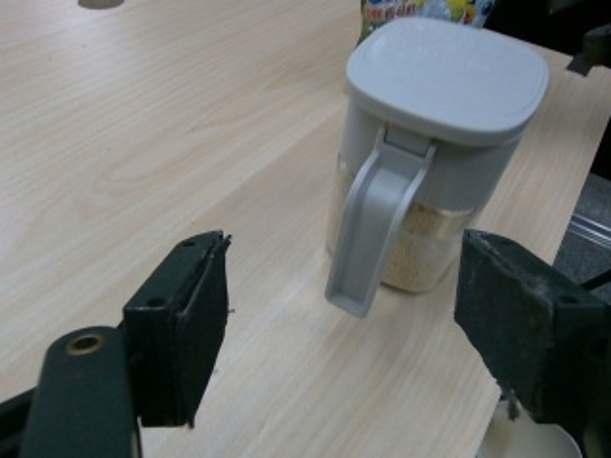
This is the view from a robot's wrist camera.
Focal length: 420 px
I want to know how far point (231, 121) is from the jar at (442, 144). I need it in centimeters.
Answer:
21.1 centimetres
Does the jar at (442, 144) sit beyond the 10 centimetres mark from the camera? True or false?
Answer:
true
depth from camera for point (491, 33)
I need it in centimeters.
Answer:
18.7 centimetres
